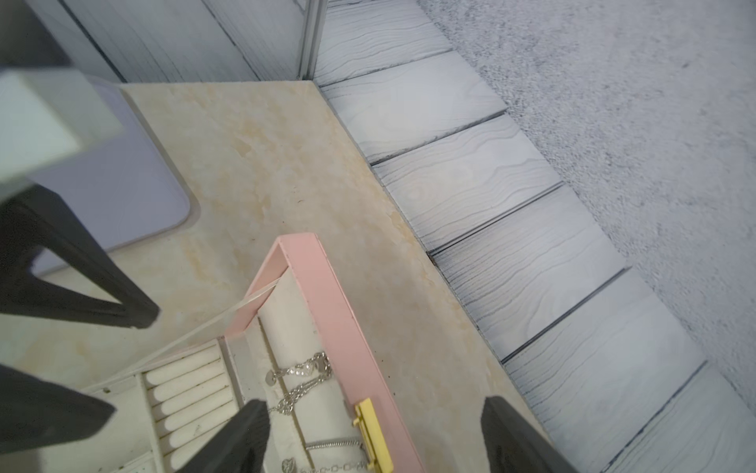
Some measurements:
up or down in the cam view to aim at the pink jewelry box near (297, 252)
For pointing at the pink jewelry box, the required shift in the wrist image is up.

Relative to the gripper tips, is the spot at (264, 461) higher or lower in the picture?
The spot at (264, 461) is lower in the picture.

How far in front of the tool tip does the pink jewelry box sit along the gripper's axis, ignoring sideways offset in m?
In the pointing direction, the distance still to close between the jaws and the pink jewelry box is 0.086 meters.

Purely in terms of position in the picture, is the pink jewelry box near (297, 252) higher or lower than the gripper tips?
The pink jewelry box near (297, 252) is higher in the picture.

